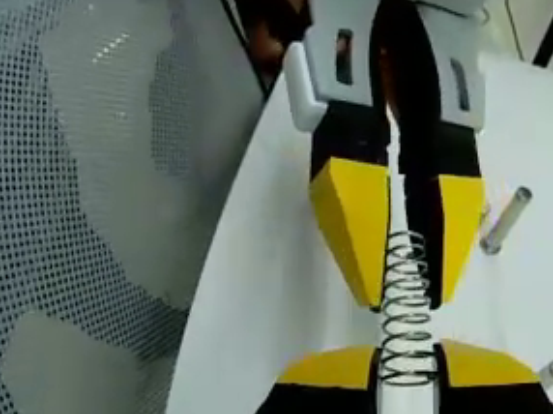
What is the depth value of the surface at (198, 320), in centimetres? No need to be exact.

Maybe 23 centimetres.

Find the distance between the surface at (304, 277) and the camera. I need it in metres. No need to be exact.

That's 0.25 metres.

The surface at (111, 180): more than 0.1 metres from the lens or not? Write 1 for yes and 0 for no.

1

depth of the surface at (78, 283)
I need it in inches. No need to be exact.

Maybe 8 inches.

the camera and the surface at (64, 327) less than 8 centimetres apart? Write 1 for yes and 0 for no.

0

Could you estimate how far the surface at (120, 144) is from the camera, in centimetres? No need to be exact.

It's about 23 centimetres away.

